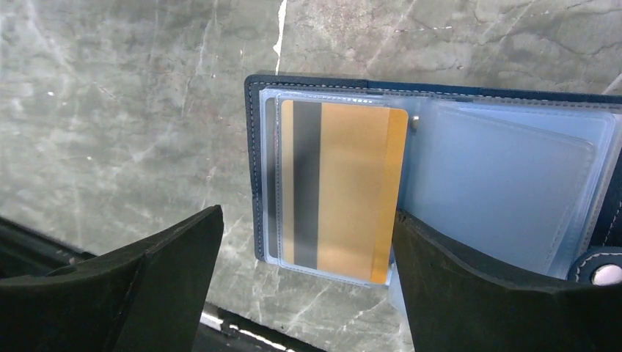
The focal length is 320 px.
Find the depth of the point at <403, 121>. I need it in centimeters.
=> 12.5
Find the depth of the point at <414, 26>. I need it in centimeters.
=> 12.6
Find the depth of the point at <584, 159>. I need it in centimeters.
=> 11.3
